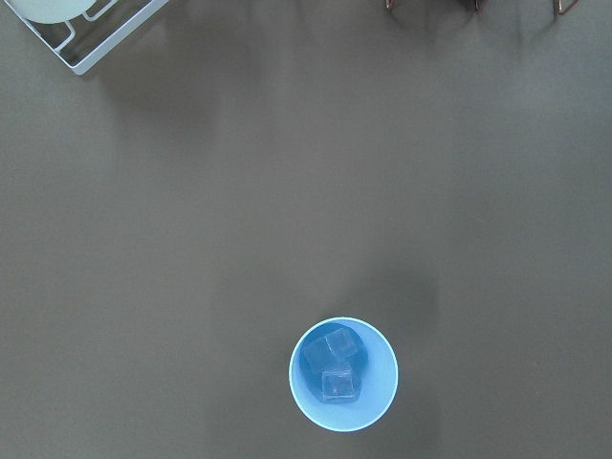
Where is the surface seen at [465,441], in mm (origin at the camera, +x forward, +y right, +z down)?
(385, 137, 181)

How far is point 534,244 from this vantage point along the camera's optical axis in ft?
1.356

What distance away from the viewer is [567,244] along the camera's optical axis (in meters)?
0.415

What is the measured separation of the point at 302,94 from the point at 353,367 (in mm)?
253

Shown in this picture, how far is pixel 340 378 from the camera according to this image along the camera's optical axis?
1.157 feet

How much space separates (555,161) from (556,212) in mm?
50

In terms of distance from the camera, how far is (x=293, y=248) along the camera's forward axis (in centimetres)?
40.2

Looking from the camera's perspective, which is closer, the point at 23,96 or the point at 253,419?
the point at 253,419

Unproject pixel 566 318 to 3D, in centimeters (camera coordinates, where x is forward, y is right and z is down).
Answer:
(40.5, 23.7, 7.9)

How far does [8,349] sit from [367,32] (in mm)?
435

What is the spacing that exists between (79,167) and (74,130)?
0.118 feet

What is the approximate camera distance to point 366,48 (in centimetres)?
43.2

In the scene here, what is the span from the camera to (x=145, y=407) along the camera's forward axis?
14.80 inches

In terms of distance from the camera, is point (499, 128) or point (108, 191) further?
point (499, 128)

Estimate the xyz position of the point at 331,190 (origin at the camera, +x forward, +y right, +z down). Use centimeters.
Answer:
(41.1, 2.3, -3.8)

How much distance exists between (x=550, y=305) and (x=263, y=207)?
0.277m

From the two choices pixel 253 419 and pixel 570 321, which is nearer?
pixel 253 419

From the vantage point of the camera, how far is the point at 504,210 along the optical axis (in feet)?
1.366

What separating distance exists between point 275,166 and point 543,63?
286 millimetres

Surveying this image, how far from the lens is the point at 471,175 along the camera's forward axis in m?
0.420

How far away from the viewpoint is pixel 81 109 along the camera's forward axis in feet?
1.342
